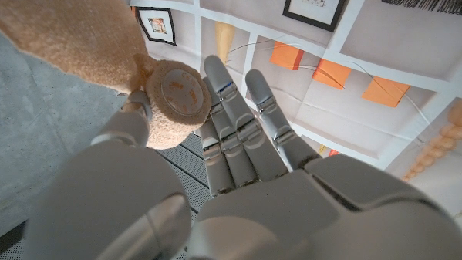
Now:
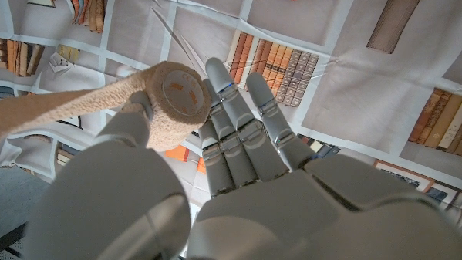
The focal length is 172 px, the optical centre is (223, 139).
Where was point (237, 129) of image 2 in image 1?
moved
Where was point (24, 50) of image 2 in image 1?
out of view
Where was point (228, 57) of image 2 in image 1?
out of view
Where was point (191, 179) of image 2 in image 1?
[301, 93]
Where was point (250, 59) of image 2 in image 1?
out of view
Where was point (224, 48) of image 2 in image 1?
out of view
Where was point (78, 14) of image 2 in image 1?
out of view
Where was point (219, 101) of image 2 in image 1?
moved
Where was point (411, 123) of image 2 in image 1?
out of view
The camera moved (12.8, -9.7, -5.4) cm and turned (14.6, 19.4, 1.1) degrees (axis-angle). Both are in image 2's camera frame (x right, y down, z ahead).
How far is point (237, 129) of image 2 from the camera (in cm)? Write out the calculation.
In image 1: it moved, so can't triangulate
Depth by eye ≈ 11.8 cm
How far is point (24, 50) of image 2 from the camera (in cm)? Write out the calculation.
In image 1: out of view, so can't triangulate
Depth by eye ≈ 51.0 cm
